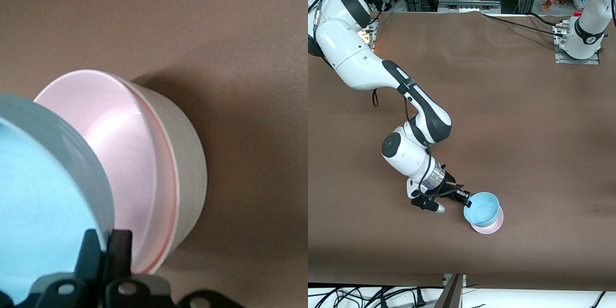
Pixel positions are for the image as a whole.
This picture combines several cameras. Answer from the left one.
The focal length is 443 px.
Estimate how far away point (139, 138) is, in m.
0.25
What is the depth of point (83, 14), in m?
0.32
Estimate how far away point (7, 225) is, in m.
0.20
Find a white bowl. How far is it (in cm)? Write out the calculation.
Location: (186, 164)
Edges: (88, 70), (186, 236)
Span in pixels = √((186 - 88)² + (236 - 70)²) = 193 px
True span ≈ 10.2 cm
Distance = focal length · true span / span in pixels = 443 · 10.2 / 193 = 23.4 cm
